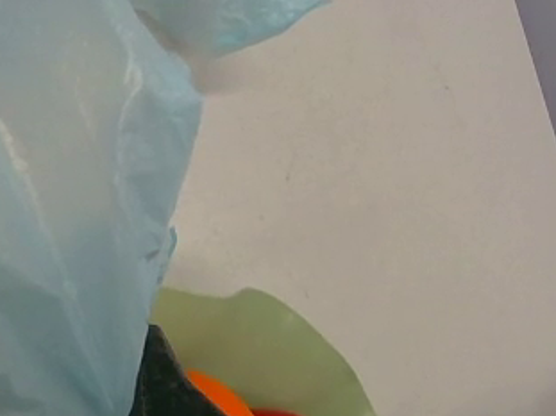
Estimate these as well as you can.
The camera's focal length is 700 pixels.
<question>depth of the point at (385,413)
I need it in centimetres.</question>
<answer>about 42.9 cm</answer>
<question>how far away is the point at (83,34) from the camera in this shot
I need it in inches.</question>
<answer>about 9.1 in</answer>
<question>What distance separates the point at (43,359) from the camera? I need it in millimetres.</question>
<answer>about 110 mm</answer>
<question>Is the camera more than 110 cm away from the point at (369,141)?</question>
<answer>no</answer>
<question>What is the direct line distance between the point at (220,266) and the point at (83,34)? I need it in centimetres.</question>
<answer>about 16.4 cm</answer>
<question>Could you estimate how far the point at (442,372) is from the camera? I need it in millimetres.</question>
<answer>about 482 mm</answer>
